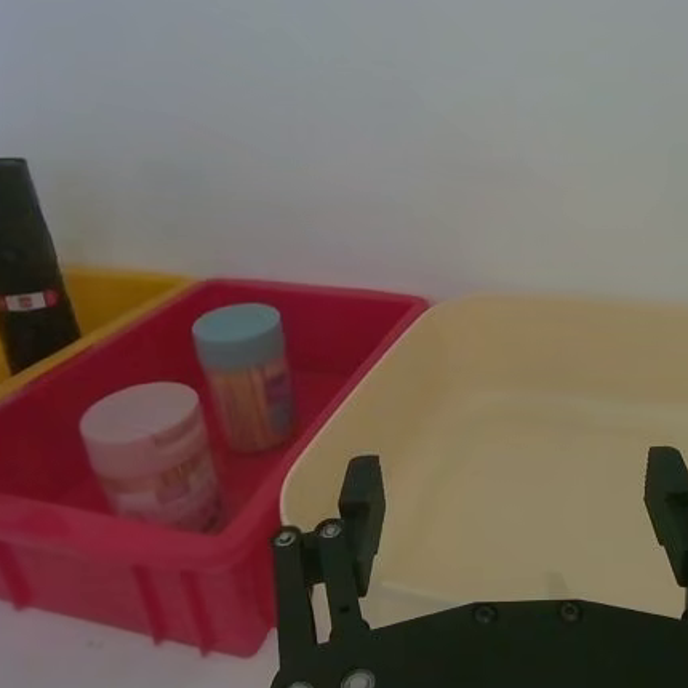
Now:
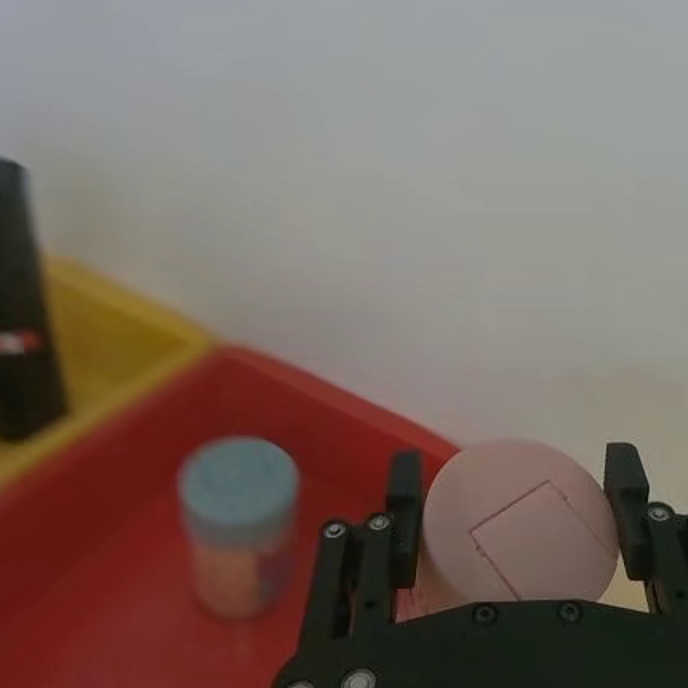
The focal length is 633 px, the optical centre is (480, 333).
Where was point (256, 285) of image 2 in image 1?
[220, 219]
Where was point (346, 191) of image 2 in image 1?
[269, 110]
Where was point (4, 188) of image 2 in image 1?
[12, 166]
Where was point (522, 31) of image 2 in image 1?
out of view
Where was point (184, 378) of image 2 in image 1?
[180, 298]
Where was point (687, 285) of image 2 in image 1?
[508, 83]
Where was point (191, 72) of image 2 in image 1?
[138, 60]
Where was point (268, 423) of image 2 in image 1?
hidden
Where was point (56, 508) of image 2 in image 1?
[102, 392]
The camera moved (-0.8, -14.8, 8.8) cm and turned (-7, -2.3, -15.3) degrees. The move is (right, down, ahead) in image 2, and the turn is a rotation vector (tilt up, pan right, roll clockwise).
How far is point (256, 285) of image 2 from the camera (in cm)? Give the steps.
In image 1: (220, 219)
Lens distortion: small
With the camera's turn undone = (220, 219) rotated by (7, 2.3, 15.3) degrees = (290, 77)
Shift in y = 77 − 285 = -208 px
Pixels from centre = 77 − 333 = -256 px
Depth = (focal length × move down − pixels from centre × move ahead) / shift = (633 × (-14.8) − (-256) × 8.8) / (-208) = (-9368.4 − (-2252.8)) / (-208) = -7115.6 / (-208) = 34.2 cm
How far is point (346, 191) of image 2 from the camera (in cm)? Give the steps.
In image 1: (269, 110)
Lens distortion: small
With the camera's turn undone = (269, 110) rotated by (7, 2.3, 15.3) degrees = (365, -25)
Shift in y = -25 − 191 = -216 px
Pixels from centre = -25 − 333 = -358 px
Depth = (focal length × move down − pixels from centre × move ahead) / shift = (633 × (-14.8) − (-358) × 8.8) / (-216) = (-9368.4 − (-3150.4)) / (-216) = -6218 / (-216) = 28.8 cm
